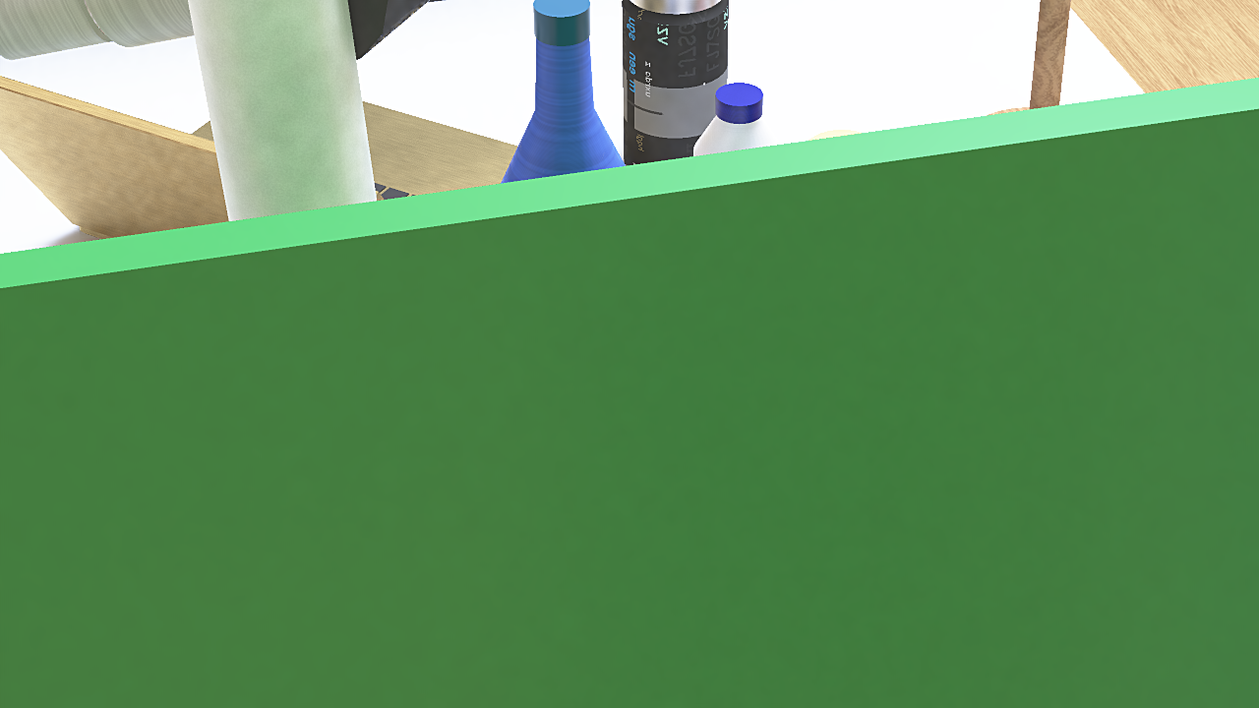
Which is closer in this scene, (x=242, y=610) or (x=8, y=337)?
(x=8, y=337)

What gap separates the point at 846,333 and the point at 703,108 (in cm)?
83.0

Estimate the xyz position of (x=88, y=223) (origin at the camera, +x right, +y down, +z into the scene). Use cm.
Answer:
(-36.4, -8.8, 162.5)

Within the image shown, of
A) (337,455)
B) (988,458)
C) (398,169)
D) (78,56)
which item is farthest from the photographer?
(78,56)

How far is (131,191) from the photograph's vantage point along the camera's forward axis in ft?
4.958

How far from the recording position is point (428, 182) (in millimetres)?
1673

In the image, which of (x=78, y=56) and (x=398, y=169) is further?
(x=78, y=56)

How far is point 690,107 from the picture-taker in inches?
64.80

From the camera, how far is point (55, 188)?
1.581m

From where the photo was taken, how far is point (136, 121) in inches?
55.04

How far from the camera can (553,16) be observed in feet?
4.114

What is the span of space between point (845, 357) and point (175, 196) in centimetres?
73.4

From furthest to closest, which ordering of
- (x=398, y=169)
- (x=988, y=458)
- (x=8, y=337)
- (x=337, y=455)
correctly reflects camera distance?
(x=398, y=169)
(x=988, y=458)
(x=337, y=455)
(x=8, y=337)

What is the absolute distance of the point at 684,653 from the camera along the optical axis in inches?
35.63

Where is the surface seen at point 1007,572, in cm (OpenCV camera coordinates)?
(14.5, 8.4, 92.3)

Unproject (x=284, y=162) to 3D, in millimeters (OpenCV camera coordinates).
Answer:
(-158, -88, 1111)

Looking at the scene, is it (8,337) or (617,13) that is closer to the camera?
(8,337)

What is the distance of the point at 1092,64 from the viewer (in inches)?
71.87

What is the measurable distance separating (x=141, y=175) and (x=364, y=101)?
0.320m

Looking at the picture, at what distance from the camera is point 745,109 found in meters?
1.511

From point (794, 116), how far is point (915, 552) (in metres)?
0.896

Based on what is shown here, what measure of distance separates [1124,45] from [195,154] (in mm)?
2593

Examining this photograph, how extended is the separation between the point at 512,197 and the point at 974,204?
0.159 meters
